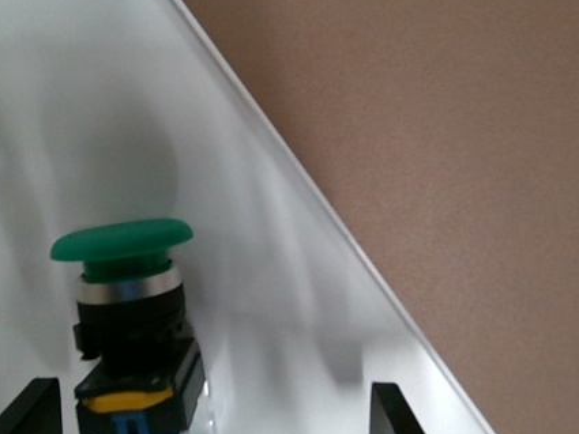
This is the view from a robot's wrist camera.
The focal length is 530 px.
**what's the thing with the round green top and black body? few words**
mushroom-head push button

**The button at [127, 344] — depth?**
It's 13.5 centimetres away.

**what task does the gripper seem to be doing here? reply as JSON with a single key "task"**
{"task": "picking an item from or placing it in a white container"}

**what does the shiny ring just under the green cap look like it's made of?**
It looks like it's made of metal.

